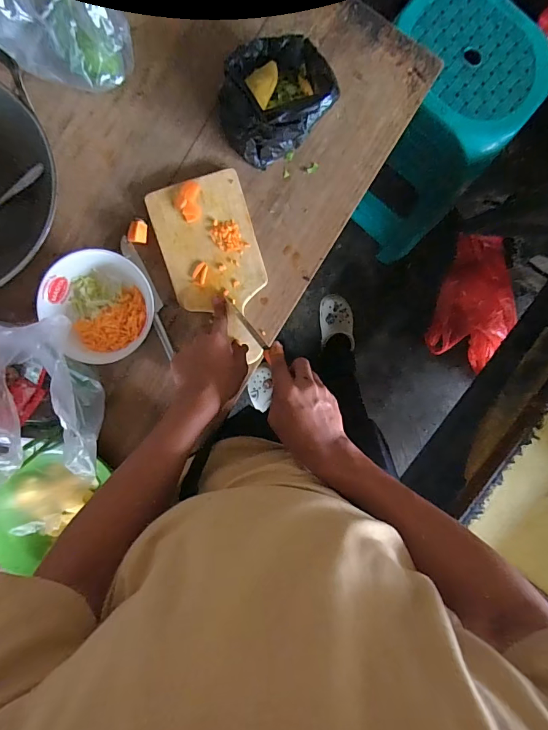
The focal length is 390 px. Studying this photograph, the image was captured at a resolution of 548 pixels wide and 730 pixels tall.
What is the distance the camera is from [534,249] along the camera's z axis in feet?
4.214

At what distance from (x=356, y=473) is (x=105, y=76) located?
2.069 ft

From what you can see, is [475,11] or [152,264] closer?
[152,264]

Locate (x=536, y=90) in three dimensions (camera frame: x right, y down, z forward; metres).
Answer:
(0.489, -0.512, 0.730)

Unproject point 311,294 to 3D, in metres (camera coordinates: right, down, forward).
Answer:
(0.127, -0.242, 1.337)

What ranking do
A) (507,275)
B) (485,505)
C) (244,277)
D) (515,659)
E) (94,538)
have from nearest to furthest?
(515,659)
(94,538)
(244,277)
(485,505)
(507,275)

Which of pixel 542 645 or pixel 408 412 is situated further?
pixel 408 412

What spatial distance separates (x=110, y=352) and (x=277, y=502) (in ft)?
1.154

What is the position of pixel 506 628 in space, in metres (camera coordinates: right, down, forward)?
(0.198, 0.225, 0.334)

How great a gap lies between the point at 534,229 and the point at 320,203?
104.5 cm

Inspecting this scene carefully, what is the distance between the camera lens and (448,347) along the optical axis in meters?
1.373

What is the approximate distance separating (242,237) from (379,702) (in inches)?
21.51

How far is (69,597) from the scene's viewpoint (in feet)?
0.944

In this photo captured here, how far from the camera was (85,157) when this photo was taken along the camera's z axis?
1.940ft

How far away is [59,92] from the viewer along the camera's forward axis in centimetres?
57.0

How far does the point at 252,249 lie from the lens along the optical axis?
59.4cm

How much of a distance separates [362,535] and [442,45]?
0.868 metres

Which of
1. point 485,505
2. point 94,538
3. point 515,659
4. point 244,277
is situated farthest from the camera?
point 485,505

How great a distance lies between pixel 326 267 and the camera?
1.314m

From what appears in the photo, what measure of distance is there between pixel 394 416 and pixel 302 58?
1121mm

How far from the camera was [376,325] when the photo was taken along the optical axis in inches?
54.58

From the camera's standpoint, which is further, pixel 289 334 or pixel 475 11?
pixel 289 334

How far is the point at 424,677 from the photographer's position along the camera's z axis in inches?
7.20
